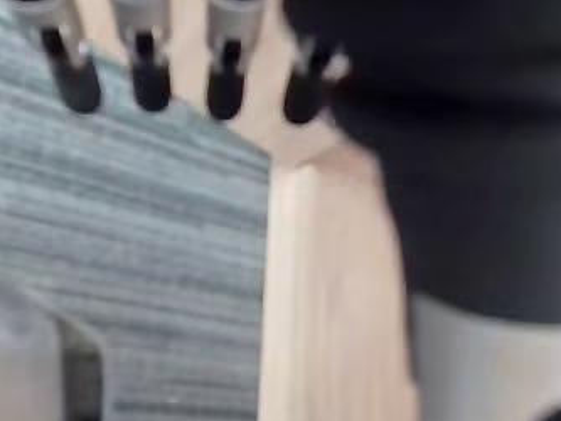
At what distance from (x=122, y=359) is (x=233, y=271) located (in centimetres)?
15.7

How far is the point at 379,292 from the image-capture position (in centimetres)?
59.9

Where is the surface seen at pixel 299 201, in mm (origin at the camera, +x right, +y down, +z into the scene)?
(19, -11, 577)

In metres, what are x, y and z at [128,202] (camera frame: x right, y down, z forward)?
(-0.153, -0.009, 0.497)

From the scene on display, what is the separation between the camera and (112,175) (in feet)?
1.620

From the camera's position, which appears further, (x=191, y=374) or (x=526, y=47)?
(x=191, y=374)

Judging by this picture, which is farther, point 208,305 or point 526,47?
point 208,305

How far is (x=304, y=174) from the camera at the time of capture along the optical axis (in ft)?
1.911

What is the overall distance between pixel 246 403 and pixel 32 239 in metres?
0.274

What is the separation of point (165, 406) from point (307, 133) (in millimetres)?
299

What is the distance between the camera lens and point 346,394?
0.530m

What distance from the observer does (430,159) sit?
52mm

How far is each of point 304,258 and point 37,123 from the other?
11.94 inches

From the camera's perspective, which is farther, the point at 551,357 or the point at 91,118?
the point at 91,118

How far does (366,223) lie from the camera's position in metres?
0.610

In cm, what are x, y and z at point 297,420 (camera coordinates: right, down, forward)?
(1.5, 20.2, 49.2)

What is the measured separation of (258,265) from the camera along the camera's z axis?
58.1 cm

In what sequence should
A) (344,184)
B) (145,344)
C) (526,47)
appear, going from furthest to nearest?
(344,184), (145,344), (526,47)

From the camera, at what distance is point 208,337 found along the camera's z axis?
20.30 inches

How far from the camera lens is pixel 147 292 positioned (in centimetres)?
48.6

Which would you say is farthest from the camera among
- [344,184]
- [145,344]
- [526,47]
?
[344,184]

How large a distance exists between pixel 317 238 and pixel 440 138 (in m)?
0.513

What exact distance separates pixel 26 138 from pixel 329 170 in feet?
1.048
